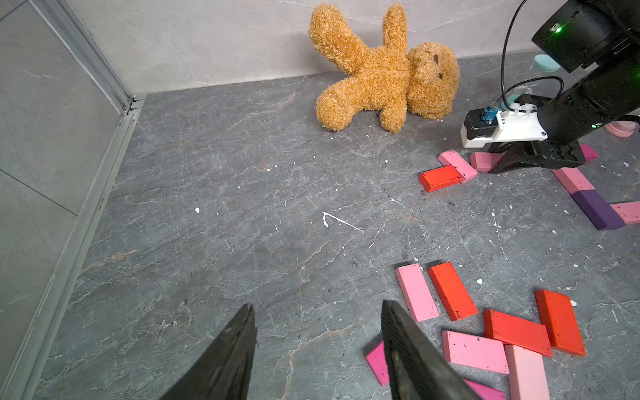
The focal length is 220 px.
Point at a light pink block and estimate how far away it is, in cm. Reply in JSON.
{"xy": [470, 350], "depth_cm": 23.8}
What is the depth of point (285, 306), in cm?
27.6
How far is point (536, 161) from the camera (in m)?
0.297
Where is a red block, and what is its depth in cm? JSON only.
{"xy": [507, 328], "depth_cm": 24.9}
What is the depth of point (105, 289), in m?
0.289
